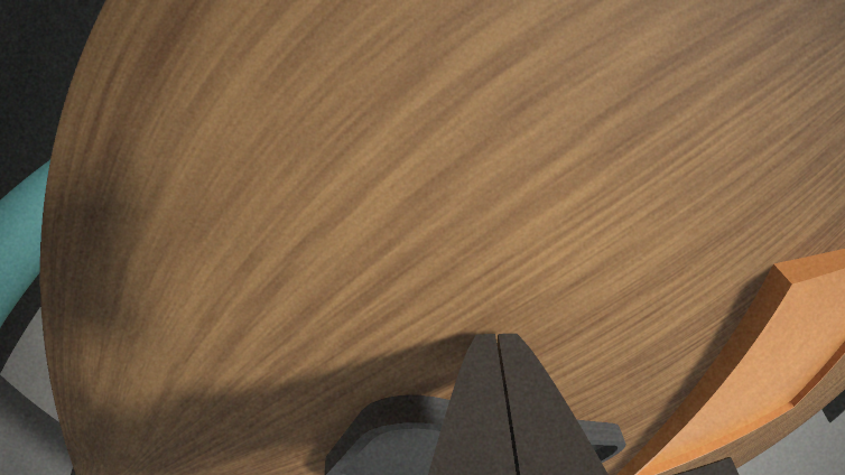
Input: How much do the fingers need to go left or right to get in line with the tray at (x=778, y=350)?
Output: 16.4 cm right.
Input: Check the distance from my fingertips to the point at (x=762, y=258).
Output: ~9.6 cm.
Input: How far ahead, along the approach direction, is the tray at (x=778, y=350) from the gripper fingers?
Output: ~2.0 cm.
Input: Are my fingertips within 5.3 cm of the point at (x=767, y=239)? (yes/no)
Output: No.
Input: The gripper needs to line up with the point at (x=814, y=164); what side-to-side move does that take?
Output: 9.9 cm right.
